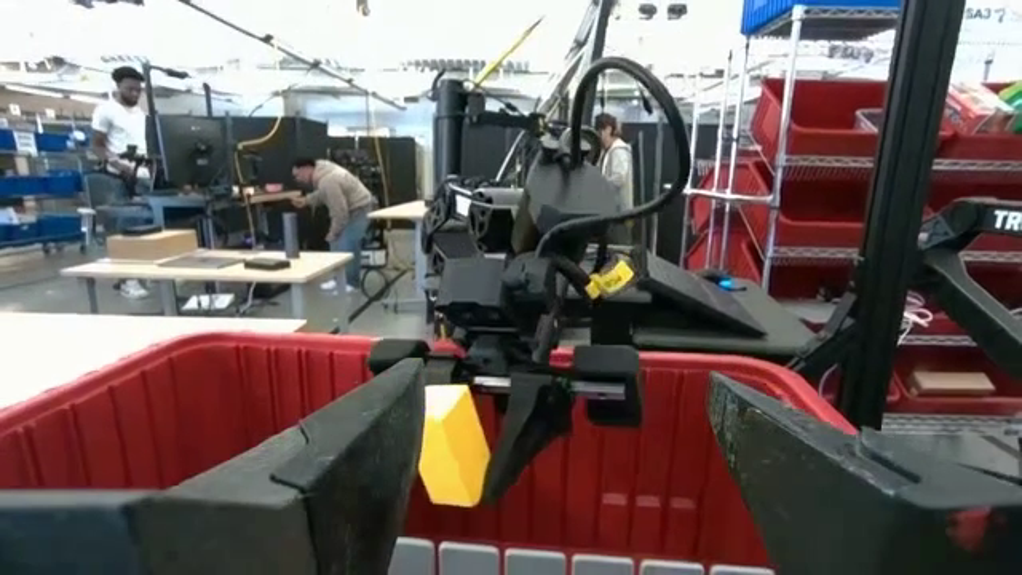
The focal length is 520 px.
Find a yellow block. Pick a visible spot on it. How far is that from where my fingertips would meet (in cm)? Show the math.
Where the fingertips would meet: at (563, 382), depth ≈ 11.0 cm
Yellow block: at (455, 449), depth ≈ 27.8 cm
Ahead = object depth − fingertip depth = 27.8 − 11.0 = 16.8 cm
Right of the fingertips ≈ -4.2 cm
Down from the fingertips ≈ 6.6 cm
Straight-line distance = √(ahead² + right² + down²) = √(16.8² + (-4.2)² + 6.6²) = 18.5 cm
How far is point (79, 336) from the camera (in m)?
0.949
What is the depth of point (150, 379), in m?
0.433
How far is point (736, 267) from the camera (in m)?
2.219
